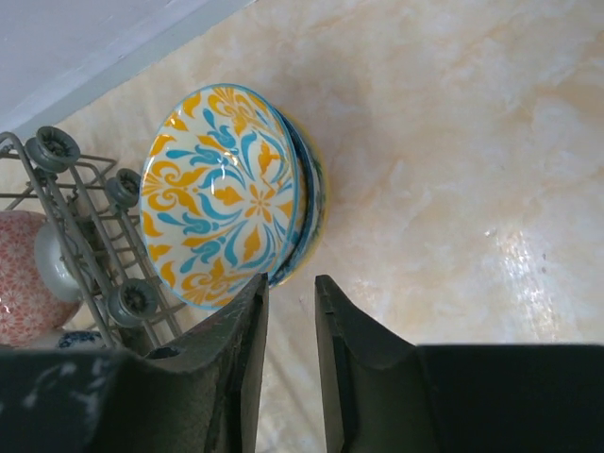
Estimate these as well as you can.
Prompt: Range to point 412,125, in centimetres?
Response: Looks like 25.3 cm.

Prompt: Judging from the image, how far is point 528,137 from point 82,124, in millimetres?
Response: That's roughly 377 mm.

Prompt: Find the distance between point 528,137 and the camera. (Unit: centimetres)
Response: I'd say 23.0 cm.

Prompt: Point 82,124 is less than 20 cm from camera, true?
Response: No

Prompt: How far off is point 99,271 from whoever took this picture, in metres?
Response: Close to 0.253 m.

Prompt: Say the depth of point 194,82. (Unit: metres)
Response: I'd estimate 0.309 m.

